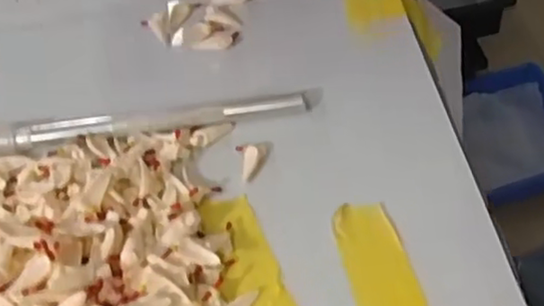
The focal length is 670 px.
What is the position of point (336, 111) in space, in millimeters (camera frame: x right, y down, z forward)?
(24, -16, 253)

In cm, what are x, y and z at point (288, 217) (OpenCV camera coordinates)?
(0.6, 2.1, 22.6)

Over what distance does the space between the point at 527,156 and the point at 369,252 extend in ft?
3.378

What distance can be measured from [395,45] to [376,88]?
2.4cm

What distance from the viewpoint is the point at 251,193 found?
9.21 inches

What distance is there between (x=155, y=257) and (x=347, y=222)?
6.0cm

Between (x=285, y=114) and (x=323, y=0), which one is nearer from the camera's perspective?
(x=285, y=114)

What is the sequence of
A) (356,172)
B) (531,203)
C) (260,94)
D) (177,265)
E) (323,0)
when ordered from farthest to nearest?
(531,203) → (323,0) → (260,94) → (356,172) → (177,265)

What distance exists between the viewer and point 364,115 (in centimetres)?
24.8

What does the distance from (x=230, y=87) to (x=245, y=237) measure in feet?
0.221

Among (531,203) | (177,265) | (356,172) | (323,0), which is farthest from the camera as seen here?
(531,203)

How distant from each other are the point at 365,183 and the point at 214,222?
0.170 ft

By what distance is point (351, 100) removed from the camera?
0.254m

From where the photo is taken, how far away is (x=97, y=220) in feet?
0.727

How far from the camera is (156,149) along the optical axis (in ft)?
0.824

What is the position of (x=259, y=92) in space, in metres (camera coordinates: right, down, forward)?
(-0.004, -0.023, 0.263)

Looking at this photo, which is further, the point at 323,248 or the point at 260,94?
the point at 260,94

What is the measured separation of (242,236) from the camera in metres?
0.224

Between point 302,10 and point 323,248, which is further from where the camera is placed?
point 302,10

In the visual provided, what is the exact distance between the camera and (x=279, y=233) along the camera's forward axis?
22.3cm

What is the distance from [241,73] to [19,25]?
11.0cm

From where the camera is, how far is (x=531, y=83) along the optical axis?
1125 mm

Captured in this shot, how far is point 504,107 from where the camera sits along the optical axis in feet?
3.780
